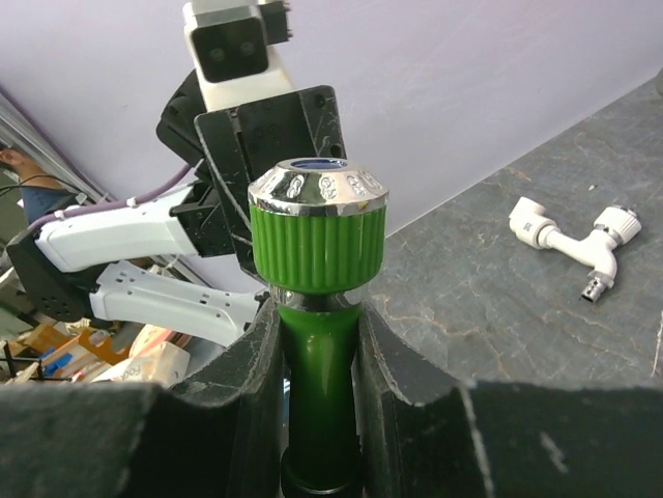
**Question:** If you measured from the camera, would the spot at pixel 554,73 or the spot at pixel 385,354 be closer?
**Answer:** the spot at pixel 385,354

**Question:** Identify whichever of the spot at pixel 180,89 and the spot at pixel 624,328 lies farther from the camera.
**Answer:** the spot at pixel 624,328

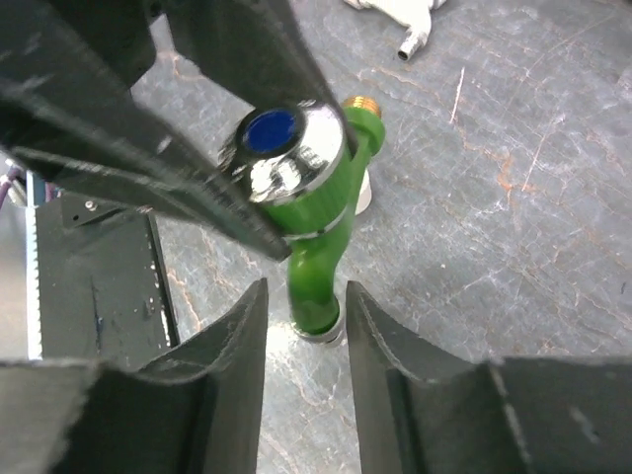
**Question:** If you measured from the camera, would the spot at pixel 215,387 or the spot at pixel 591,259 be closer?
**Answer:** the spot at pixel 215,387

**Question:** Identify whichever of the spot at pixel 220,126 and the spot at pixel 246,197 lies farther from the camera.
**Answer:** the spot at pixel 220,126

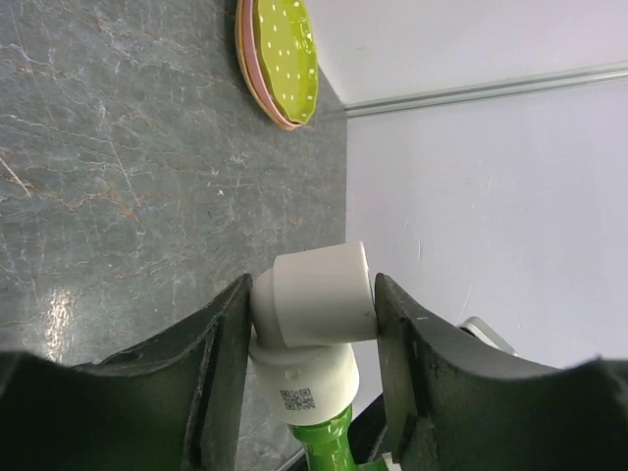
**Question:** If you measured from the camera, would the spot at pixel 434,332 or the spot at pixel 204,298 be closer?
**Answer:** the spot at pixel 434,332

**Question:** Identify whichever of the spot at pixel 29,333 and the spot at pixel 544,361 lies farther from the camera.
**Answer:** the spot at pixel 544,361

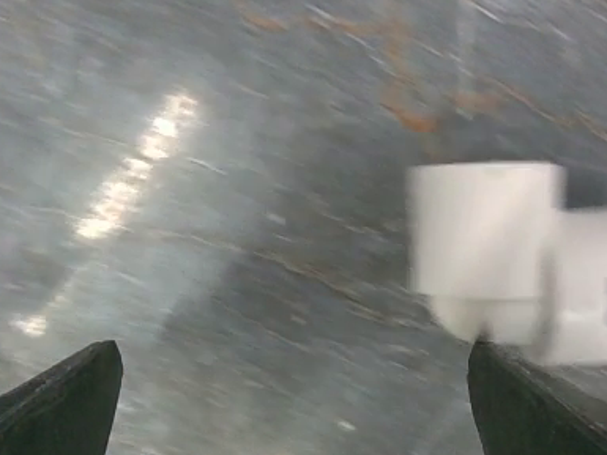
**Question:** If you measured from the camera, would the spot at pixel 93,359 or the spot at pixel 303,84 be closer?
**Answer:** the spot at pixel 93,359

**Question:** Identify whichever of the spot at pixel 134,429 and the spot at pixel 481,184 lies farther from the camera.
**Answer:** the spot at pixel 134,429

